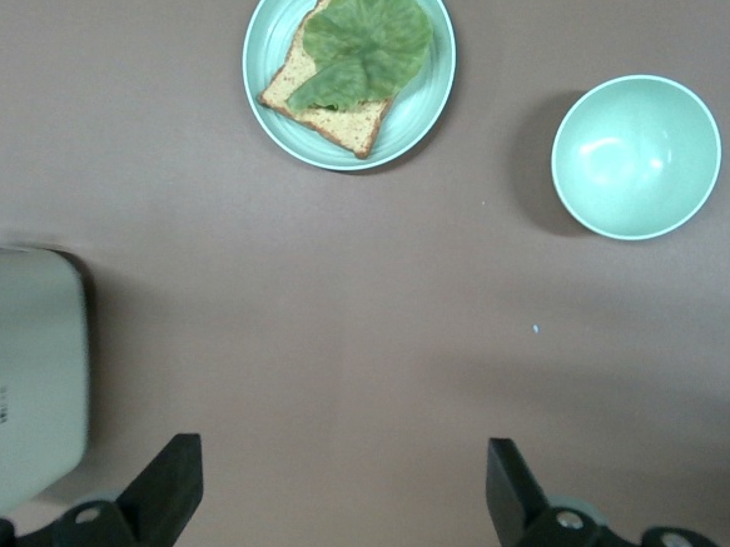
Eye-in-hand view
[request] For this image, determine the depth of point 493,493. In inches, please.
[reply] Approximately 5.5 in.
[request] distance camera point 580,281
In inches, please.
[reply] Approximately 18.2 in.
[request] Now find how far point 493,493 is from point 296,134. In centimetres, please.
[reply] Approximately 40.6 cm.
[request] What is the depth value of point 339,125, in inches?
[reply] Approximately 17.8 in.
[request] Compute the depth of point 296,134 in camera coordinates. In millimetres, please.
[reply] Approximately 477 mm.
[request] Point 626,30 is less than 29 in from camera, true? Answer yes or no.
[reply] Yes.
